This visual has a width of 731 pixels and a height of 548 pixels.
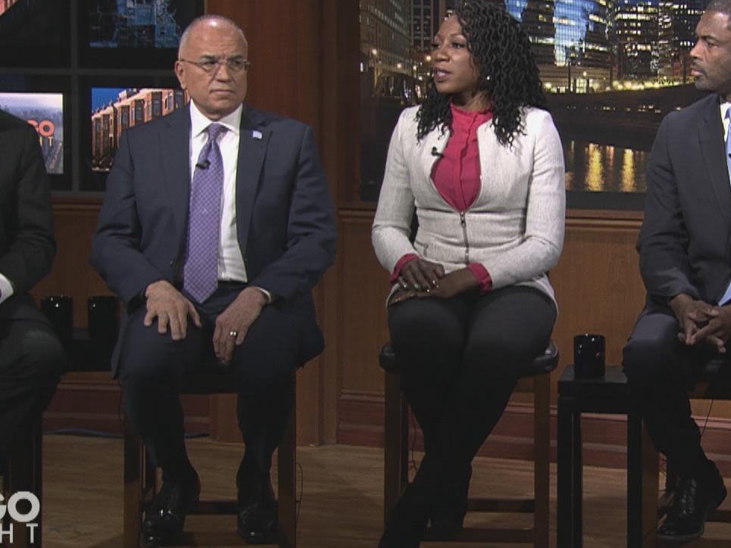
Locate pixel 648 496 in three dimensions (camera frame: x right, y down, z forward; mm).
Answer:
(678, 534, 3330)

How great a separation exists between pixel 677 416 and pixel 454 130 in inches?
38.3

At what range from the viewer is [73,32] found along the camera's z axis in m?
5.81

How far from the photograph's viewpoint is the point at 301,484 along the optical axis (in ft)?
16.6

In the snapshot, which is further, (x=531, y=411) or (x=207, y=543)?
(x=531, y=411)

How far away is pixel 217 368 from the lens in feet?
11.7

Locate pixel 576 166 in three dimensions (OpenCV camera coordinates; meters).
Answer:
(0.81, -0.42, 5.36)

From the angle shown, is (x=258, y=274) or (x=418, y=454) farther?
(x=418, y=454)

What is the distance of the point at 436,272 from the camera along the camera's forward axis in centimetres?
354

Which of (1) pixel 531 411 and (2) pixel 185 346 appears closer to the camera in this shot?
(2) pixel 185 346

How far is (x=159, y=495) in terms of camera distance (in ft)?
11.7

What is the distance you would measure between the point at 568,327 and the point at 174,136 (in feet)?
6.80

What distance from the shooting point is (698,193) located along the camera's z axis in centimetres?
352

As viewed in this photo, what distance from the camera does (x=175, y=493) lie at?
3.56m

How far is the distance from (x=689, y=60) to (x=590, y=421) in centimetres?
142

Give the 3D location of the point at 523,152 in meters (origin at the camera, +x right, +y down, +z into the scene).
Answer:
(0.42, -0.32, 3.67)

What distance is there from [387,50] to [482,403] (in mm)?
2456

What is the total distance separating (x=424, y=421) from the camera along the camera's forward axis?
11.6 ft

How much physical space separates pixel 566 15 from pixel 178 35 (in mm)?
1560

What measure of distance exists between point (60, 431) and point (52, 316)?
226 cm

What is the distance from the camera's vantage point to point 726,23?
352 cm
